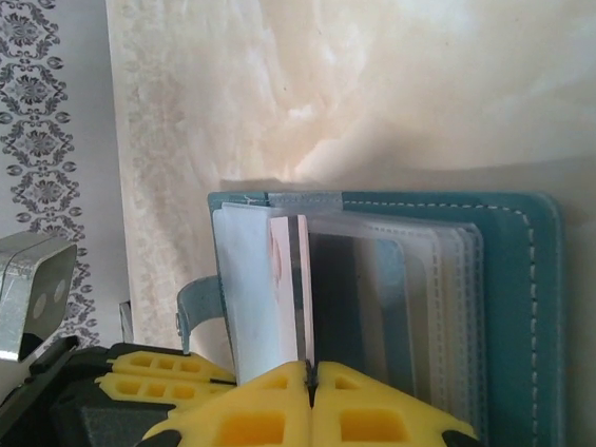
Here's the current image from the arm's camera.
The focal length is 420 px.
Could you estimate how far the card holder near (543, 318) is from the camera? 6.9 cm.
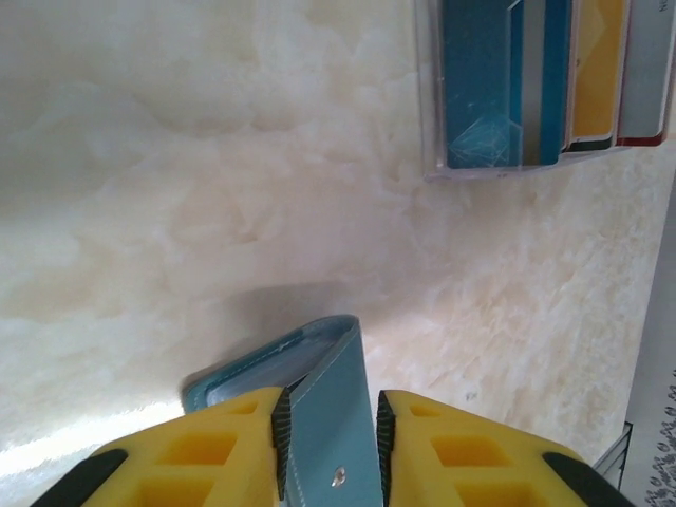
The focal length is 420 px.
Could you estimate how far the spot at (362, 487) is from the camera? 18.5 cm.
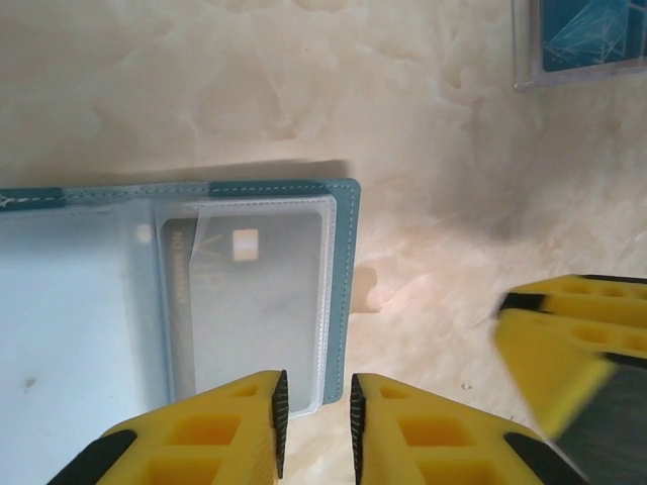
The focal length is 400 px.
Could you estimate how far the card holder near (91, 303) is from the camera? 11.8 cm.
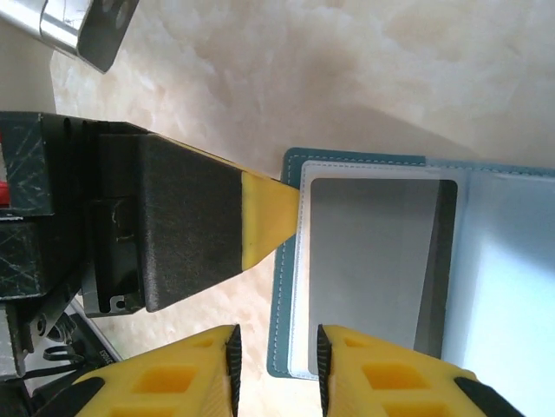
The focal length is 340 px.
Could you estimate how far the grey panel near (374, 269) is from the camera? 13.8 cm.
